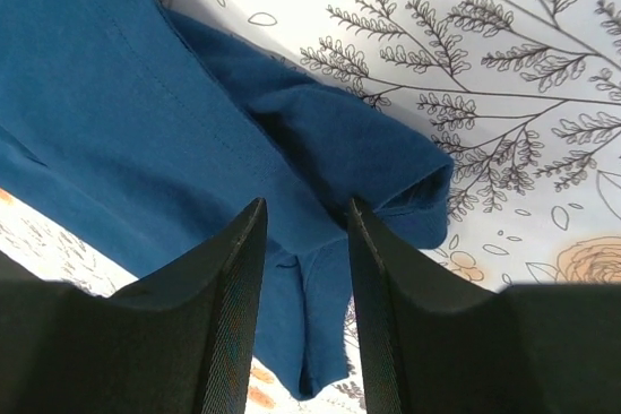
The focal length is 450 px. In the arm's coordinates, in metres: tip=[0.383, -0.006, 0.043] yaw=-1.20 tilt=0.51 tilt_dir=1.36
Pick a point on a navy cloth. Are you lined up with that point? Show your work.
Navy cloth: at (135, 122)
Where the gripper would land: (312, 198)
Offset right in the image ≈ -0.081 m
Offset up in the image ≈ 0.008 m
Image right, in the arm's axes = (cos(yaw), sin(yaw)) = (cos(-1.20), sin(-1.20)) = (0.362, -0.932)
Image up, in the arm's axes = (-sin(yaw), cos(yaw)) = (0.932, 0.362)
Move = offset right × image right + offset up × image up = -0.081 × (0.362, -0.932) + 0.008 × (0.932, 0.362) = (-0.022, 0.078) m
New position = tip + move = (0.383, -0.006) + (-0.022, 0.078) = (0.361, 0.072) m
Length of the move = √((-0.022)² + 0.078²) = 0.081 m
Lined up (within 0.02 m)? 0.081 ≥ 0.02, so no
